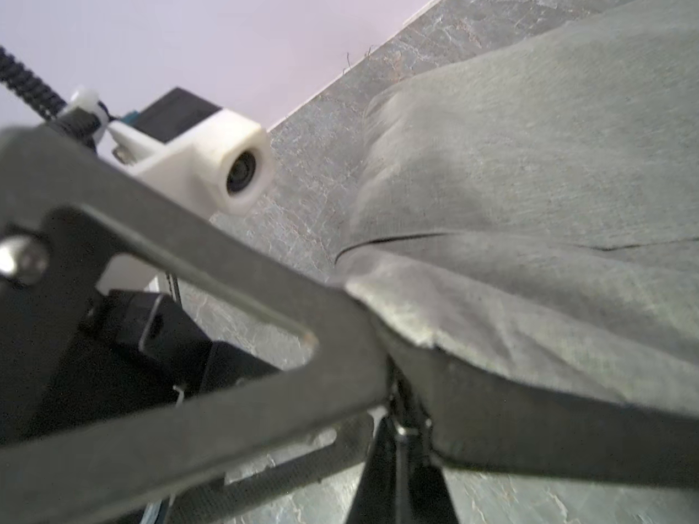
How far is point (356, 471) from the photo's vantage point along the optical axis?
9.76 inches

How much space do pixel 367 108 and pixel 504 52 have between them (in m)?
0.134

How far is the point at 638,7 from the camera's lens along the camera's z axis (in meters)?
0.258

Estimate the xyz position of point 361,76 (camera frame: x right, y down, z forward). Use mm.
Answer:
(15, -185, 383)

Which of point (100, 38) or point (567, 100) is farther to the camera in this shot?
point (100, 38)

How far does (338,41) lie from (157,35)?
0.181 metres

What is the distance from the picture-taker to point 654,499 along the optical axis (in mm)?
176

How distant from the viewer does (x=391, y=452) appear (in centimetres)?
8.1

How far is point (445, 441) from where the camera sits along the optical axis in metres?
0.074

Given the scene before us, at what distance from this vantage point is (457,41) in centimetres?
34.0

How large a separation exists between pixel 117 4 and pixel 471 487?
465 mm

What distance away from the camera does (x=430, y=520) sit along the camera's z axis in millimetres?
64

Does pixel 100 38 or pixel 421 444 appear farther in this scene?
pixel 100 38

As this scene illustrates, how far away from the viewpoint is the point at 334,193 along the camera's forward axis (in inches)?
13.42

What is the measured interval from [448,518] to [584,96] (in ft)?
0.918

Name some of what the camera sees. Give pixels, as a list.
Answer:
- grey laptop bag [609, 165]

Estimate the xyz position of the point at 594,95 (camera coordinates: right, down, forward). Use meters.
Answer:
(0.176, -0.111, 0.239)

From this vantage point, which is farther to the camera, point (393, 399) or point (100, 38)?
point (100, 38)
